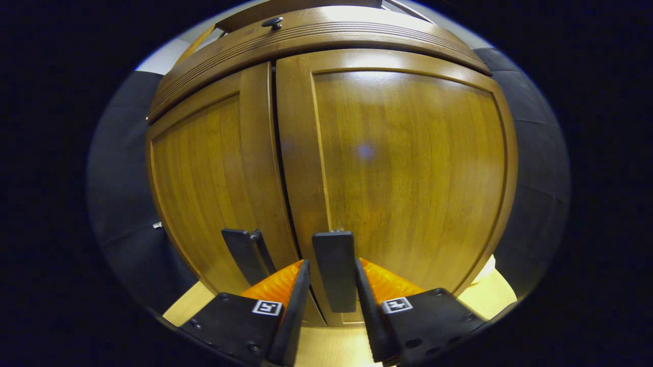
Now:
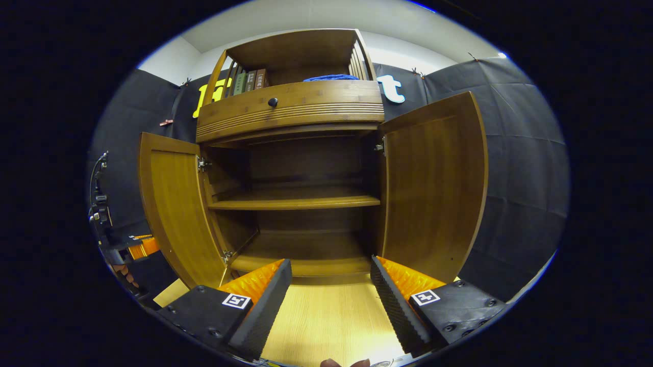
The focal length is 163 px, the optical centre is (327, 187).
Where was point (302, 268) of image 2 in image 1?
hidden
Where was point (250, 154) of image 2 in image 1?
hidden
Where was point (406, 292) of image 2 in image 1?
on the gripper
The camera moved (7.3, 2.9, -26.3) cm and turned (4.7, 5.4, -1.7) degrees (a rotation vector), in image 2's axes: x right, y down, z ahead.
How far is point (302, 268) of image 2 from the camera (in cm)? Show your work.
Match in image 1: hidden, so can't triangulate
Estimated depth ≈ 53.7 cm
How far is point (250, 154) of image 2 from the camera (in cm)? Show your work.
Match in image 1: hidden, so can't triangulate
Estimated depth ≈ 71.6 cm
